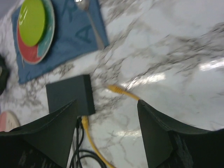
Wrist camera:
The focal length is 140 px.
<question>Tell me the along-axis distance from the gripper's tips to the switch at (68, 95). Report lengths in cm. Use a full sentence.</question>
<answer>Measured along the approach axis, the fingertips are short of the switch at (68, 95) by 12.8 cm.</answer>
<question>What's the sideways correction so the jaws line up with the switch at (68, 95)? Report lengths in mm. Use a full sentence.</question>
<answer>The left/right displacement of the switch at (68, 95) relative to the tool tip is 108 mm to the left.</answer>
